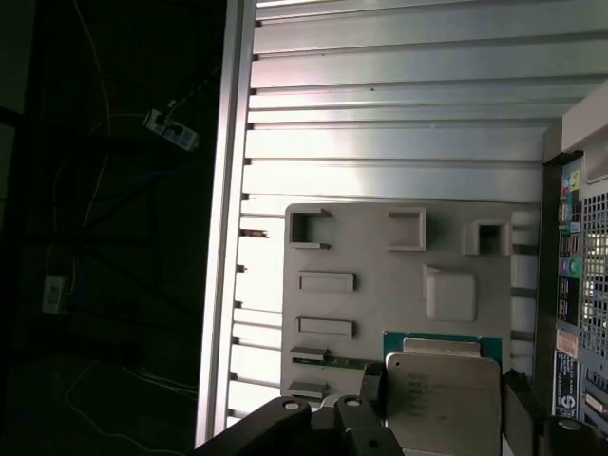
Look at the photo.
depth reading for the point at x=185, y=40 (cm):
132.0
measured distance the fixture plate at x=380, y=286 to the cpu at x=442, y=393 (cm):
19.5
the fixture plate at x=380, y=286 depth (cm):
35.0
